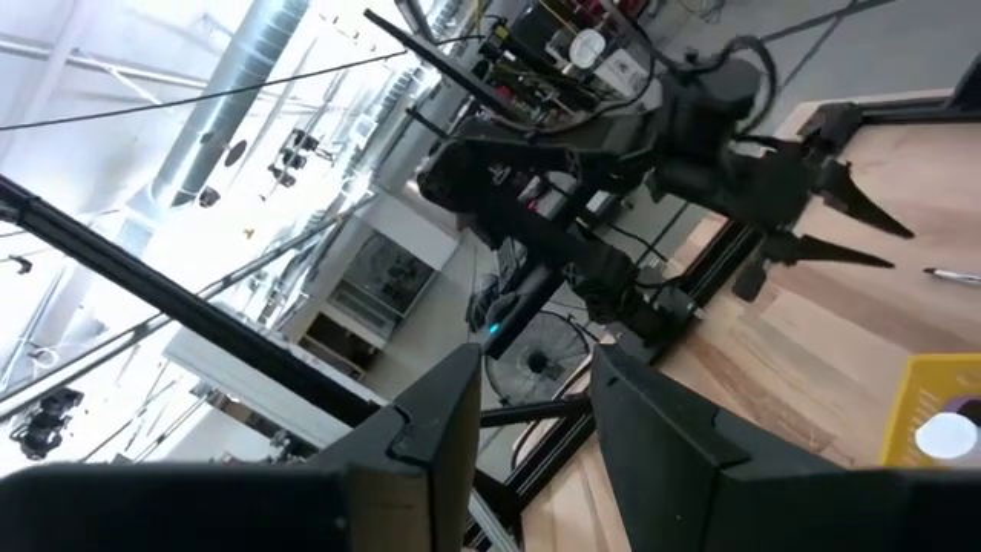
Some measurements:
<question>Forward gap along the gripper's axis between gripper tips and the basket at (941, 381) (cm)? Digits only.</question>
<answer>19</answer>
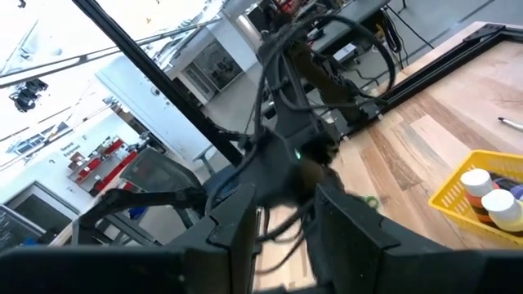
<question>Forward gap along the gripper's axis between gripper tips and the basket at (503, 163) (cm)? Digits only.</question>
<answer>23</answer>
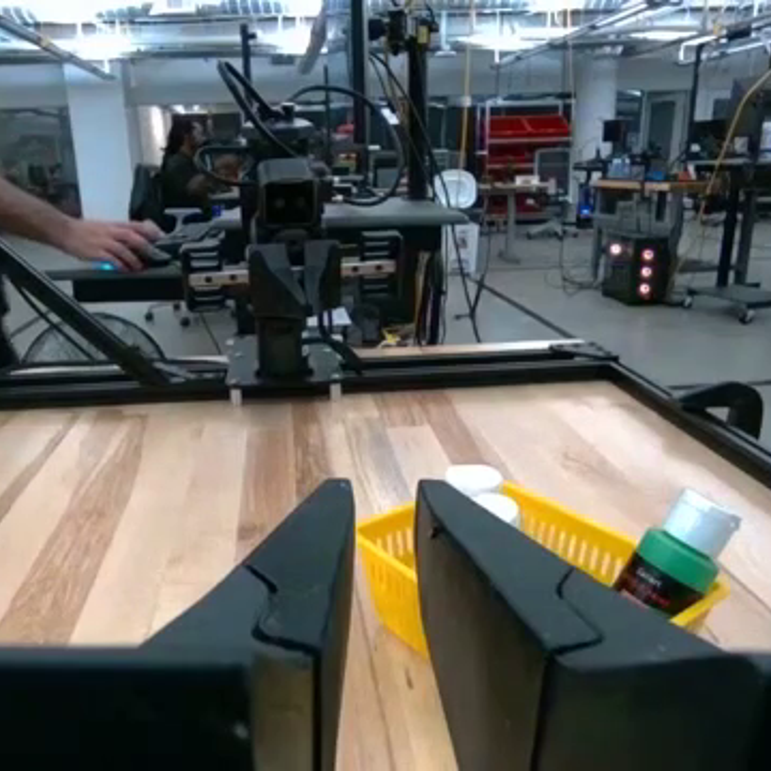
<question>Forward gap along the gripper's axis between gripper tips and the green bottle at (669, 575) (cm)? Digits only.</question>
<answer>16</answer>
